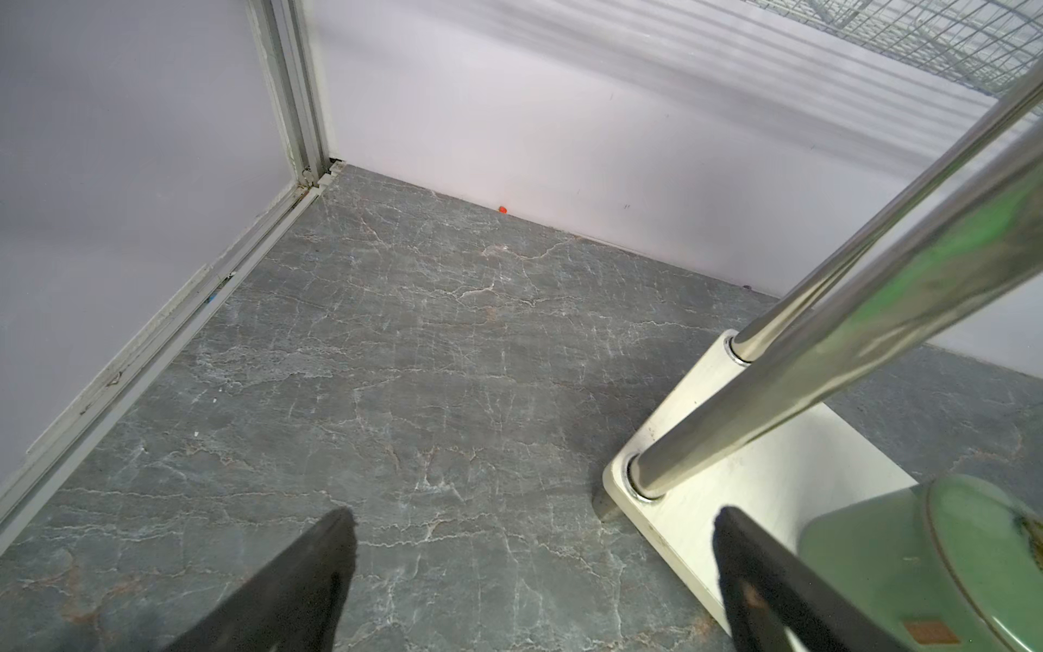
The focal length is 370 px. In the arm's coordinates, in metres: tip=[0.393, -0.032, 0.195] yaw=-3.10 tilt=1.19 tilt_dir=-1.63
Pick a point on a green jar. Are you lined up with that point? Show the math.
Green jar: at (932, 553)
Where the gripper would land if it went straight down: (456, 604)
Gap right in the image ≈ 0.198 m
Gap up in the image ≈ 0.009 m
Image right, in the arm's axes = (cos(yaw), sin(yaw)) = (cos(-3.10), sin(-3.10)) = (-0.999, -0.042)
Image up, in the arm's axes = (-sin(yaw), cos(yaw)) = (0.042, -0.999)
Move = gap right × image right + gap up × image up = 0.198 × (-0.999, -0.042) + 0.009 × (0.042, -0.999) = (-0.197, -0.017) m
New position = tip + move = (0.393, -0.032) + (-0.197, -0.017) = (0.196, -0.049) m
Distance to move = √((-0.197)² + (-0.017)²) = 0.198 m
Lined up (within 0.02 m)? 0.198 ≥ 0.02, so no
